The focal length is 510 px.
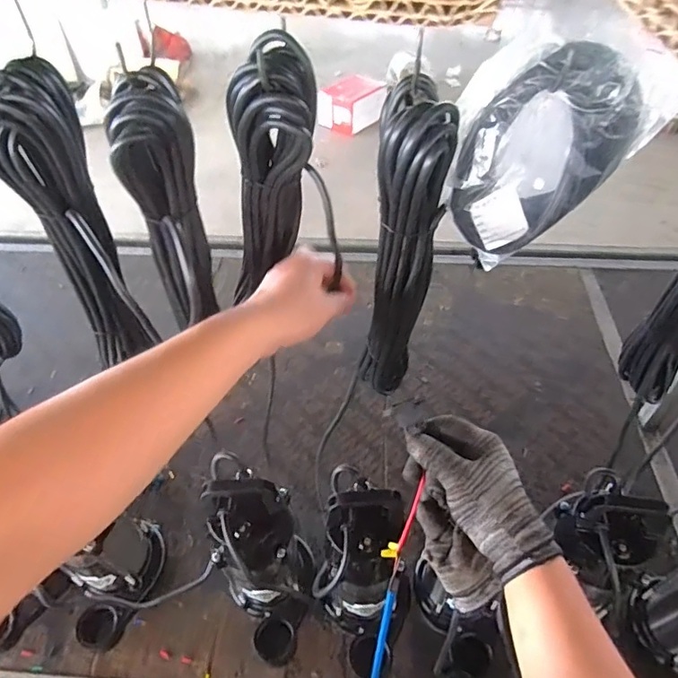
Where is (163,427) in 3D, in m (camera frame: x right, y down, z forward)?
(-0.127, 0.064, 0.369)

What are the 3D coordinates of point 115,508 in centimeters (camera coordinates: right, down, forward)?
(-15.5, 11.8, 35.2)

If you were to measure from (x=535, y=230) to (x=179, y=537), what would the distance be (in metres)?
0.706

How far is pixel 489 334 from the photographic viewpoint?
1.123 m

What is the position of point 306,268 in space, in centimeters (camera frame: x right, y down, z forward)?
(-3.1, -6.7, 48.3)

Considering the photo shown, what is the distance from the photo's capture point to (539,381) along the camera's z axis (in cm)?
104.3

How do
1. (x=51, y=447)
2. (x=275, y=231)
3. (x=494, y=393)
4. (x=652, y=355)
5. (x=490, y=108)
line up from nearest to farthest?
(x=51, y=447), (x=490, y=108), (x=275, y=231), (x=652, y=355), (x=494, y=393)

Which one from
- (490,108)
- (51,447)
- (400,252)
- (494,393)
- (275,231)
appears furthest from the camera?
(494,393)

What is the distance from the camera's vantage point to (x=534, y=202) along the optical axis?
17.08 inches

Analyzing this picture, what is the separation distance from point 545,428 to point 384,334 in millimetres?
591

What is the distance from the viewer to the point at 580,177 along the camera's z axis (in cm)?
40.5

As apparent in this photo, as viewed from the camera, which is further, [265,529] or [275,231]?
[265,529]

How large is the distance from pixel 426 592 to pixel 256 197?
22.57 inches

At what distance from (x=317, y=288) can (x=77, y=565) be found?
18.83 inches

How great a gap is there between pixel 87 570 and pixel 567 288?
1.138 m

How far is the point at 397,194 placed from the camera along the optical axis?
1.284 ft

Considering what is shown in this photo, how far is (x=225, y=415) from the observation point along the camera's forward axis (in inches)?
38.68

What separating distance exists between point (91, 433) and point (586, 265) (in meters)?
1.270

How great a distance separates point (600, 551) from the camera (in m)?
0.537

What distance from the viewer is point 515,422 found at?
0.959m

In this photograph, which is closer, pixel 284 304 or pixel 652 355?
pixel 284 304

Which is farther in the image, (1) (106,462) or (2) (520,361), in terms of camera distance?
(2) (520,361)

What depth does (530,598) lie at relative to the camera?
1.319 feet
